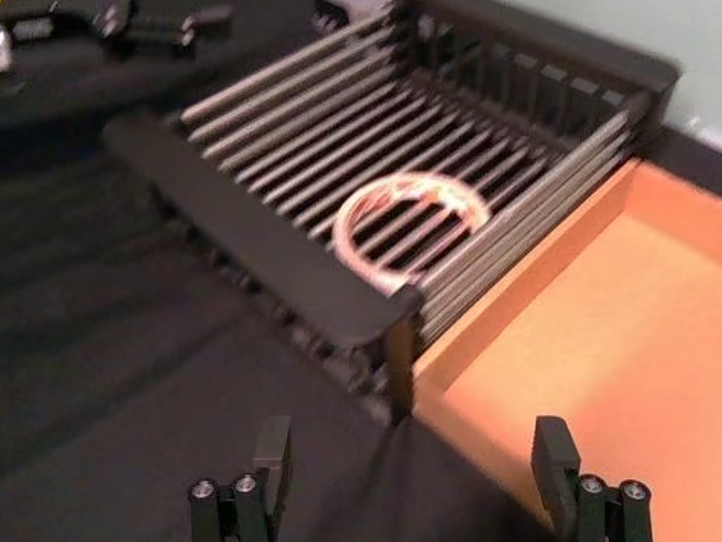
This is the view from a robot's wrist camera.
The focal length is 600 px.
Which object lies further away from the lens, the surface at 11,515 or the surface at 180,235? the surface at 180,235
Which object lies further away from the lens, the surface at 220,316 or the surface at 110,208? the surface at 110,208
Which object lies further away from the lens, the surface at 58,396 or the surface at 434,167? the surface at 434,167
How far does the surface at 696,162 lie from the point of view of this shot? approximately 40.6 centimeters
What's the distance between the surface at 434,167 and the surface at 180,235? approximately 17.8 centimeters
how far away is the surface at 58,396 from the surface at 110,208 approximately 15.1 centimeters
